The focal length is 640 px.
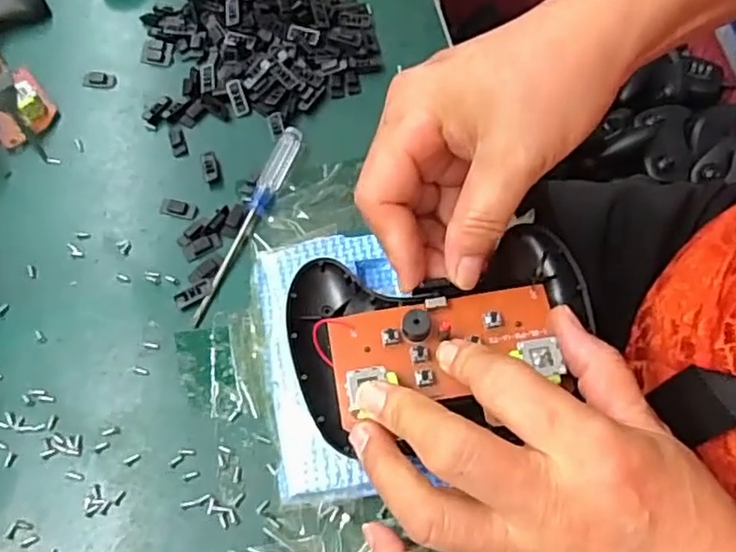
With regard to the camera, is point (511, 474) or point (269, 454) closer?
point (511, 474)

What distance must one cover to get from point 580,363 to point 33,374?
0.808 feet

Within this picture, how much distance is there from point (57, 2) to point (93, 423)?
0.301 metres

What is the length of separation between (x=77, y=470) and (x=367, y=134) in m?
0.225

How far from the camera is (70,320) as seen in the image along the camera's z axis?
314 millimetres

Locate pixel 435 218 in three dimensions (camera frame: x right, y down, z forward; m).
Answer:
(0.030, -0.025, 0.287)

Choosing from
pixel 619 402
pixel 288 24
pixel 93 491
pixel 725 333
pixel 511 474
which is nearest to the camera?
pixel 511 474

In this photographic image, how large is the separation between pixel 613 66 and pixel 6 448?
29.8cm

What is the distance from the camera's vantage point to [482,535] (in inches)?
7.94

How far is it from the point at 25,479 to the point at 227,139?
0.661 ft

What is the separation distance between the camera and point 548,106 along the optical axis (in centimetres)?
23.1

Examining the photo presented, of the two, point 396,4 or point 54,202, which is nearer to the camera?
point 54,202

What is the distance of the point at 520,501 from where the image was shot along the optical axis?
0.197m

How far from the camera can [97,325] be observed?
1.024 feet

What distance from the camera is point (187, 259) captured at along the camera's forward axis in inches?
12.80

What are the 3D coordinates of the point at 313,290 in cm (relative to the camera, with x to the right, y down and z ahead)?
(-2.4, 0.7, 28.3)

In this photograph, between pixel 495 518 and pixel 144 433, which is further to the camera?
pixel 144 433

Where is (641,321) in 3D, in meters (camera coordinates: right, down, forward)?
(0.156, 0.027, 0.371)

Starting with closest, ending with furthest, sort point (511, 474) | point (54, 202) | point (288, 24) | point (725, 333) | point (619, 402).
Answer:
point (511, 474) → point (619, 402) → point (725, 333) → point (54, 202) → point (288, 24)

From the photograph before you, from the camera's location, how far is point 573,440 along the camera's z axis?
0.657 feet

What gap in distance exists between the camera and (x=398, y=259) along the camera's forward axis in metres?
0.256

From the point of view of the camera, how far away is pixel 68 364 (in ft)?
0.994

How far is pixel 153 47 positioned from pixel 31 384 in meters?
0.221
